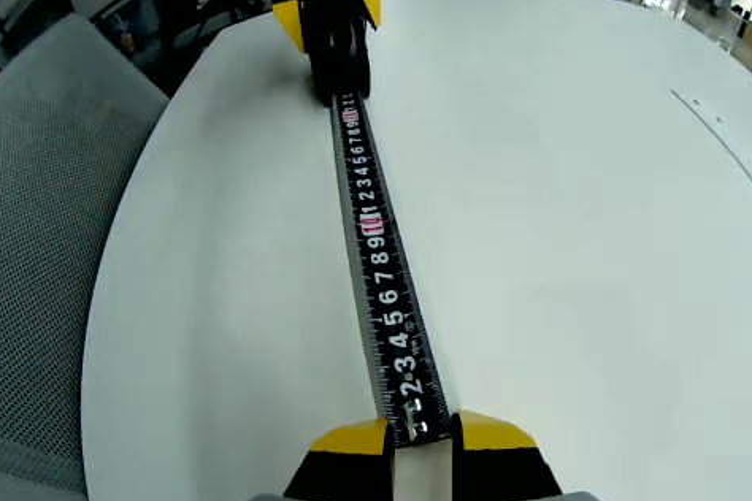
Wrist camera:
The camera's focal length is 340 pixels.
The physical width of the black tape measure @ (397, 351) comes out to 0.024 metres.
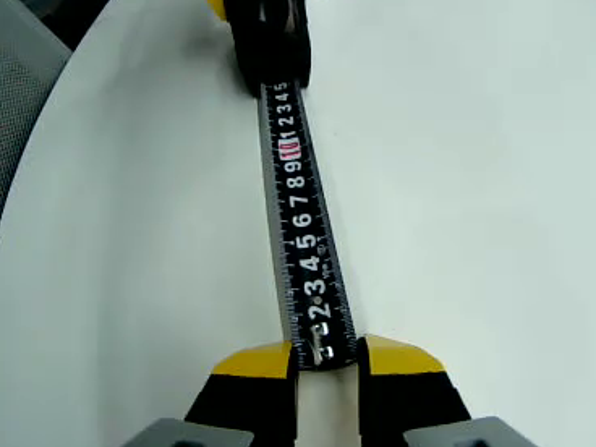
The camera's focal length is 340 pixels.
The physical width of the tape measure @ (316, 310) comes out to 0.024 metres.
